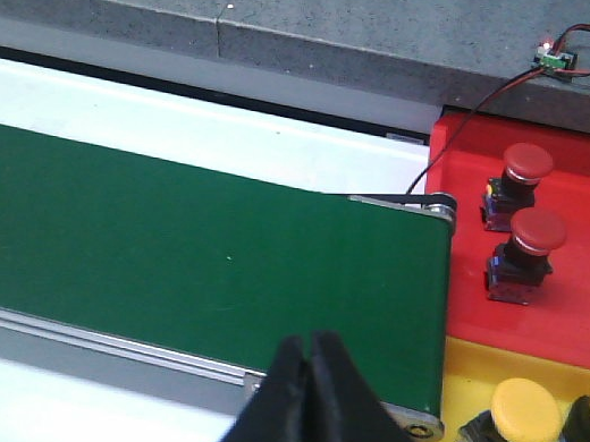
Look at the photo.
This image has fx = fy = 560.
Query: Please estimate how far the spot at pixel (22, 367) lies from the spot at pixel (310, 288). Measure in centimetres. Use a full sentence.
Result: Between the spot at pixel (22, 367) and the spot at pixel (310, 288), the distance is 20.5 cm.
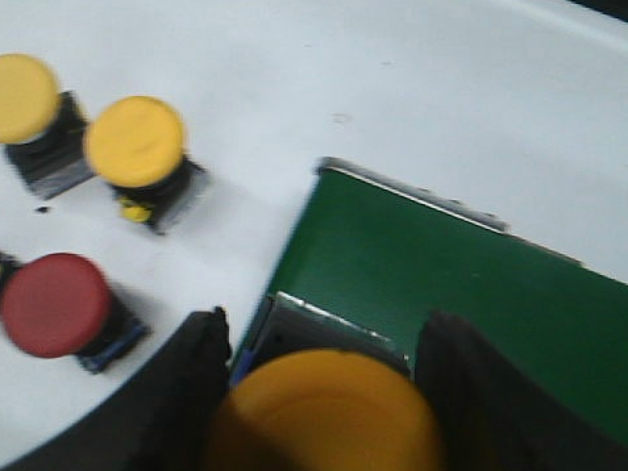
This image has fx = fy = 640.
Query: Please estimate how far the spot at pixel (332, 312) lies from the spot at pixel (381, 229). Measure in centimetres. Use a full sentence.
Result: Between the spot at pixel (332, 312) and the spot at pixel (381, 229), the distance is 3.8 cm.
